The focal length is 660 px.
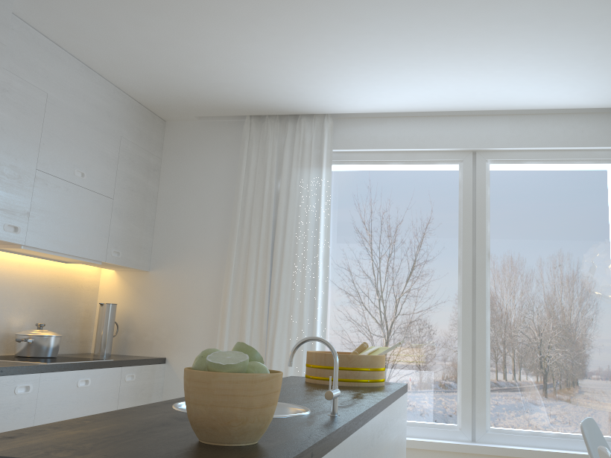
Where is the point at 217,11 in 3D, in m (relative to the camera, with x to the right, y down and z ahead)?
(-0.44, -1.08, 3.22)

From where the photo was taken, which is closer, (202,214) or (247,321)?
(247,321)

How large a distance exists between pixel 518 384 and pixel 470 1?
2495mm

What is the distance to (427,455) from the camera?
4.23m

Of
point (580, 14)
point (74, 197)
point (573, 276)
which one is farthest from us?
point (573, 276)

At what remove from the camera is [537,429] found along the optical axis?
13.7ft

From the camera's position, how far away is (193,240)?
15.9 feet

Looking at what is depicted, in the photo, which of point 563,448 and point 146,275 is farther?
point 146,275

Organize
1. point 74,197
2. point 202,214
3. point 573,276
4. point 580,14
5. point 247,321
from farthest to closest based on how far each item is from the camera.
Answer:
point 202,214 > point 247,321 > point 573,276 > point 74,197 > point 580,14

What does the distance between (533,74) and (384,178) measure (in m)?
1.32

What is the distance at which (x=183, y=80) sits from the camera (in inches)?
165

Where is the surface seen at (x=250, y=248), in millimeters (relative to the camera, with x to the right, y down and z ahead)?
(-382, 133, 4658)

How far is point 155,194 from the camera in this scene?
4.96 meters

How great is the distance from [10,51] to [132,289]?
2.05m

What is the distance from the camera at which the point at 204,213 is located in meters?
4.87

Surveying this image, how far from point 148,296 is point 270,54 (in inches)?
82.9

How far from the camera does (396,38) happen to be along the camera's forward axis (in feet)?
11.1

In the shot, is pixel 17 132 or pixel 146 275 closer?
pixel 17 132

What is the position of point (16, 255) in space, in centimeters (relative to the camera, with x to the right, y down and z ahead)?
(-175, 16, 409)

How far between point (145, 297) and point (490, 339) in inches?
96.3

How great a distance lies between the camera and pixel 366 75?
3915 mm

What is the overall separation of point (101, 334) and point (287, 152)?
1799 millimetres

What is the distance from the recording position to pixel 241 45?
3599 millimetres
